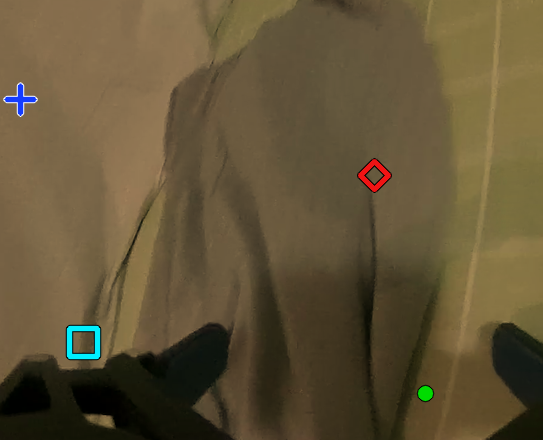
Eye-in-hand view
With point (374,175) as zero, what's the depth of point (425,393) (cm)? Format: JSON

{"value_cm": -5.9}

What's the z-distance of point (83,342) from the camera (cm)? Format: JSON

{"value_cm": 59.4}

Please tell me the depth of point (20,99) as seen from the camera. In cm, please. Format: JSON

{"value_cm": 53.1}

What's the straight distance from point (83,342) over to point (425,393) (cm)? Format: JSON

{"value_cm": 54.9}

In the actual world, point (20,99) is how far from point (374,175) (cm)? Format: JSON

{"value_cm": 51.7}

